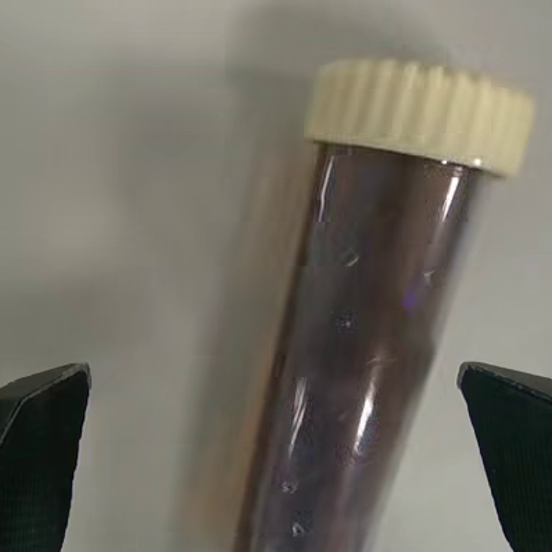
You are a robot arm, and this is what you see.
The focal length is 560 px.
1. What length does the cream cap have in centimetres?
About 3.6 centimeters.
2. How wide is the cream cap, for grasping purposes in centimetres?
About 1.3 centimeters.
